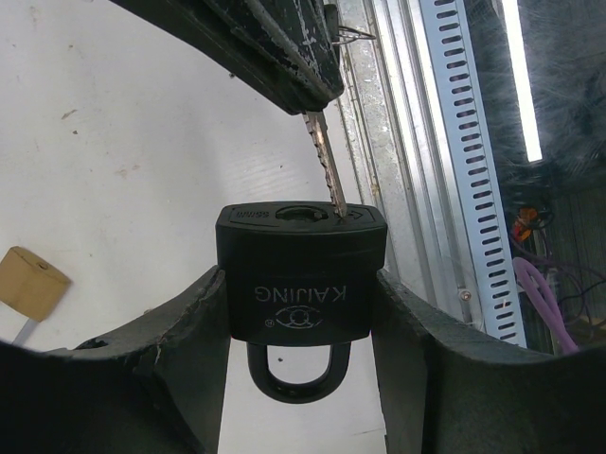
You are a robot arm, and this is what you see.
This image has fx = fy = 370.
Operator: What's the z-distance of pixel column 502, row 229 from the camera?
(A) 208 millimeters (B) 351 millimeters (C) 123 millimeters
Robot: (B) 351 millimeters
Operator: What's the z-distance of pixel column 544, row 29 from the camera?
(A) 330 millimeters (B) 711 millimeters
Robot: (A) 330 millimeters
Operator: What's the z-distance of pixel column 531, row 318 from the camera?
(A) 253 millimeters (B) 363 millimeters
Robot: (B) 363 millimeters
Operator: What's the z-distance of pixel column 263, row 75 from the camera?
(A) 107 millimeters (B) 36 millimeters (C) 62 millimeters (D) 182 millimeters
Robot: (A) 107 millimeters
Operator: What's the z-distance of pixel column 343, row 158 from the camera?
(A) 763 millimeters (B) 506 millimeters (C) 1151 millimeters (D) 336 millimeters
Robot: (D) 336 millimeters
